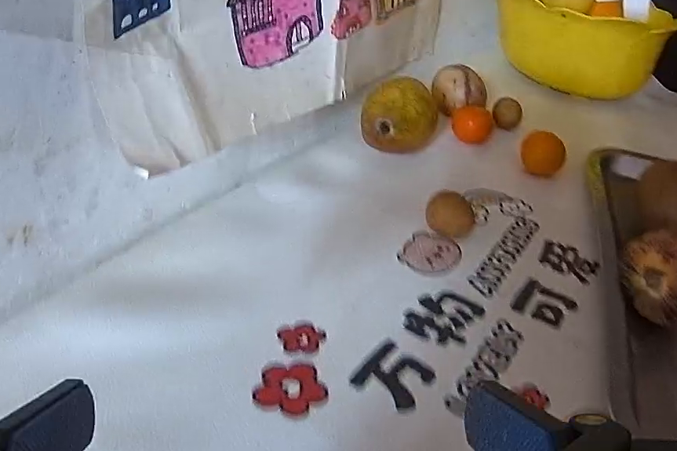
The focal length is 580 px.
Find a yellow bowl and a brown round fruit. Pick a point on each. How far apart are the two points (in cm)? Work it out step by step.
Yellow bowl: at (572, 52), depth ≈ 47.7 cm
Brown round fruit: at (450, 215), depth ≈ 32.8 cm
Gap in the image plane ≈ 24.1 cm
Depth gap = 47.7 − 32.8 = 14.9 cm
Distance = √(gap in the image plane² + depth gap²) = √(24.1² + 14.9²) = 28.3 cm
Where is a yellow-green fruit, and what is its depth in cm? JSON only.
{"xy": [398, 112], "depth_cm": 38.6}
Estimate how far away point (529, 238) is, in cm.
33.8
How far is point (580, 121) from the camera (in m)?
0.483
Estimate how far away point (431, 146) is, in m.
0.436
